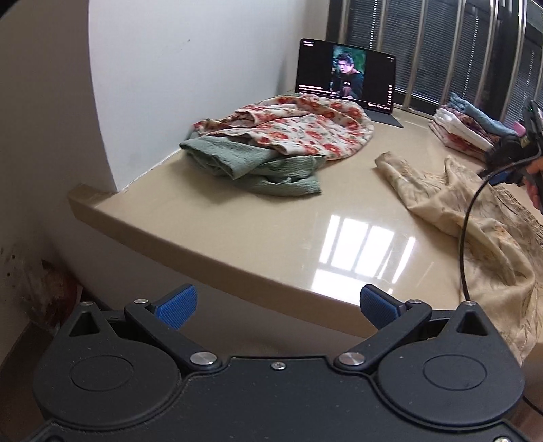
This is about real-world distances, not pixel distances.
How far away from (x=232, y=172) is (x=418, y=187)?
233 millimetres

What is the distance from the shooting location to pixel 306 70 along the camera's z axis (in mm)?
612

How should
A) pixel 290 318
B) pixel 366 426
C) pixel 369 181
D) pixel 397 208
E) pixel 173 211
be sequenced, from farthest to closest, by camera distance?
pixel 369 181, pixel 397 208, pixel 173 211, pixel 290 318, pixel 366 426

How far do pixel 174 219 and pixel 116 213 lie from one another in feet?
0.244

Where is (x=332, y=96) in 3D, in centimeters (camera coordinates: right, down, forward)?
(14.9, -35.3, 63.4)

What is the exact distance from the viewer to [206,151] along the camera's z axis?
10.66 inches

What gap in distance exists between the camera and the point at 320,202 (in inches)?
10.52

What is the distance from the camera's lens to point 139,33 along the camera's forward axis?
0.626ft

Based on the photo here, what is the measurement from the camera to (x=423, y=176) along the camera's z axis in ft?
1.114

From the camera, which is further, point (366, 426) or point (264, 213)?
point (264, 213)

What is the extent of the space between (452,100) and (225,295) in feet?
2.385

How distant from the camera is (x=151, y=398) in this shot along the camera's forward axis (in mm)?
41

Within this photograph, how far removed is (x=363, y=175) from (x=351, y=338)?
8.51 inches

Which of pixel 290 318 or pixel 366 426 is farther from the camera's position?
pixel 290 318

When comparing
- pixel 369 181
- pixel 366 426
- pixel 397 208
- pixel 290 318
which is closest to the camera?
pixel 366 426

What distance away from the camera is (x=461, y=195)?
249mm

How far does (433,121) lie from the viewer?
59.7 centimetres

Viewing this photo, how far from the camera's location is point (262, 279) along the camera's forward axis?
190 mm

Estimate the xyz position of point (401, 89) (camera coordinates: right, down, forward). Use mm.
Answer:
(433, -470, 727)

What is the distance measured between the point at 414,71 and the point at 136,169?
855mm

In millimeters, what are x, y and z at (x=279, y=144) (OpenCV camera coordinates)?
(1, -87, 270)

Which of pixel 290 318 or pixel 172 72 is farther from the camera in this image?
pixel 172 72

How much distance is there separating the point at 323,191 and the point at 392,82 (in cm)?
56.1
